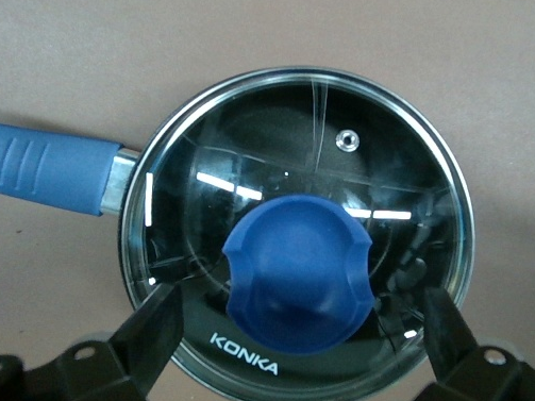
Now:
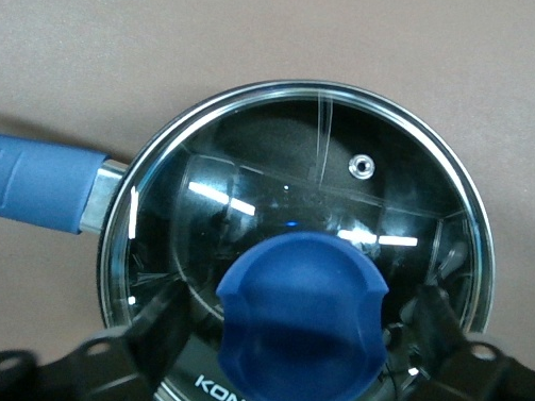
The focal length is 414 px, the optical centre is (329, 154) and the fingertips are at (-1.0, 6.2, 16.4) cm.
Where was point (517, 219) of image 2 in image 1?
[504, 190]
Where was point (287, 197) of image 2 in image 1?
[287, 181]
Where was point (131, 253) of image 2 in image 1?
[148, 238]
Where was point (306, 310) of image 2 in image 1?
[302, 264]
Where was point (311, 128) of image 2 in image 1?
[305, 114]
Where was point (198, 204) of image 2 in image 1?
[206, 192]
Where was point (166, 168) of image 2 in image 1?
[175, 152]
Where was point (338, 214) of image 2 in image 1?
[332, 191]
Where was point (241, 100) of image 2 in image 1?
[239, 87]
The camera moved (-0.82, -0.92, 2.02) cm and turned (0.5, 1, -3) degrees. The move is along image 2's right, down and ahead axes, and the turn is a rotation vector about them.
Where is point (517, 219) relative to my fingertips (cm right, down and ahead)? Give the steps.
In image 1: (504, 190)
Lens distortion: small
Corrected for the turn = (504, 190) rotated by (-0.5, -1, 3) degrees = (494, 202)
Disparity in x = 494 - 517 = -23 px
Pixels from centre = 494 - 329 = 165 px
Depth = (focal length × move right - pixels from centre × move ahead) / disparity = (414 × (-0.82) - 165 × 2.02) / (-23) = (-339.48 - 333.3) / (-23) = -672.78 / (-23) = 29.3 cm
Right of the camera = (x - centre x) × depth / focal length = (517 - 329) × 29.3 / 414 = 13.3 cm
Down from the camera = (y - centre y) × depth / focal length = (219 - 154) × 29.3 / 414 = 4.6 cm
Offset = (right, down, depth) - fingertips = (13.3, 4.6, 29.3) - (-1.0, 6.2, 16.4) = (14.3, -1.6, 12.9) cm
Between the fingers? no
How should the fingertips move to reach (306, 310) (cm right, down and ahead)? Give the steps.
In image 1: (302, 264)
Lens distortion: small
Corrected for the turn = (302, 264) rotated by (-0.5, -1, 3) degrees = (289, 266)
Disparity in y = 266 - 310 = -44 px
Pixels from centre = 266 - 154 = 112 px
Depth = (focal length × move down - pixels from centre × move ahead) / disparity = (414 × (-0.92) - 112 × 2.02) / (-44) = (-380.88 - 226.24) / (-44) = -607.12 / (-44) = 13.8 cm
Right of the camera = (x - centre x) × depth / focal length = (306 - 329) × 13.8 / 414 = -0.8 cm
Down from the camera = (y - centre y) × depth / focal length = (310 - 154) × 13.8 / 414 = 5.2 cm
Offset = (right, down, depth) - fingertips = (-0.8, 5.2, 13.8) - (-1.0, 6.2, 16.4) = (0.2, -1.0, -2.6) cm
Between the fingers? maybe
